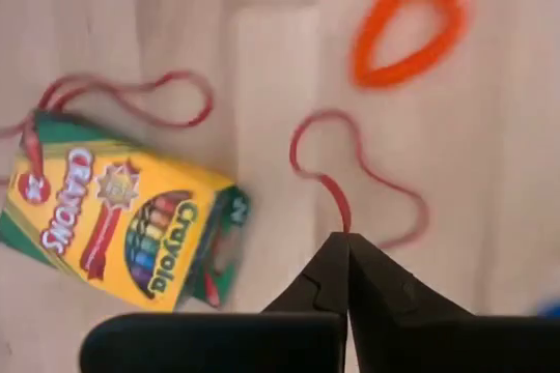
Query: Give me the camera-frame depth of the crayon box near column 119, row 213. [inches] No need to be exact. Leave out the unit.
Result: 6
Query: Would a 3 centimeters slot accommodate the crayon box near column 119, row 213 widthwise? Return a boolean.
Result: False
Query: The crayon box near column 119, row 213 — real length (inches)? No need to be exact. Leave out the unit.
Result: 5
